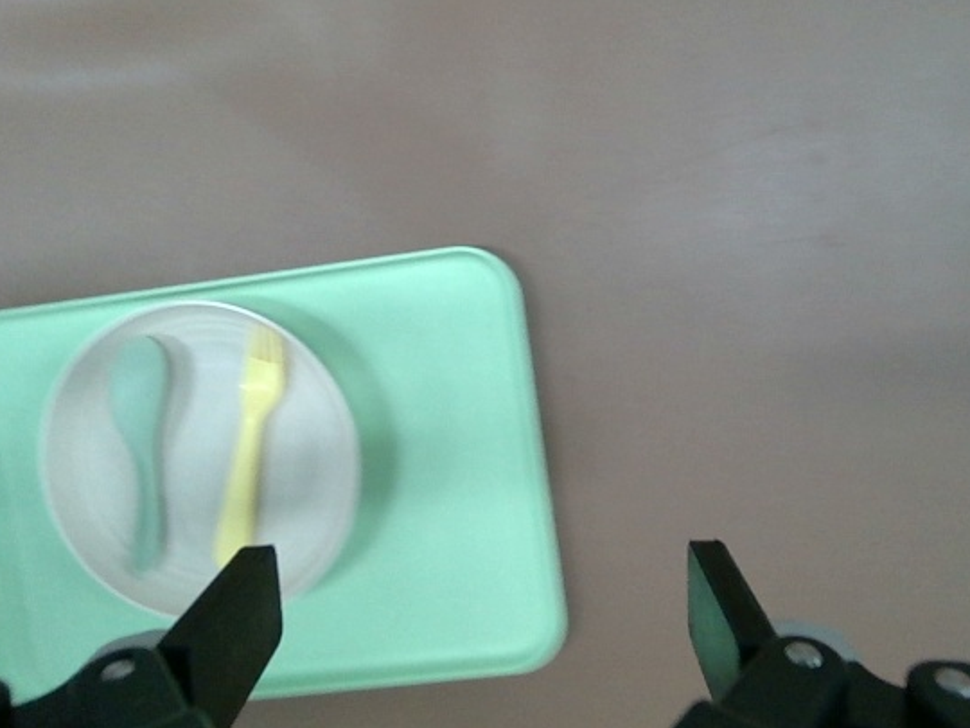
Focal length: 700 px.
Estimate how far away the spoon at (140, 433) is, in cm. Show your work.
Real size ~ 14.9 cm
Edges: (140, 337), (140, 572)
Size in pixels = 572 - 337 = 235 px
Distance from the camera = focal length * real size / size in pixels = 700 * 14.9 / 235 = 44.4 cm
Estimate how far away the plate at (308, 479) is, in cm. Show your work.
Real size ~ 19.0 cm
Edges: (42, 478), (354, 432)
Size in pixels = sqrt((354 - 42)**2 + (478 - 432)**2) = 315 px
Distance from the camera = focal length * real size / size in pixels = 700 * 19.0 / 315 = 42.2 cm
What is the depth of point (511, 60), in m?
0.419
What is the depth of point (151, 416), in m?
0.426
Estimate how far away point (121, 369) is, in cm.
41.6
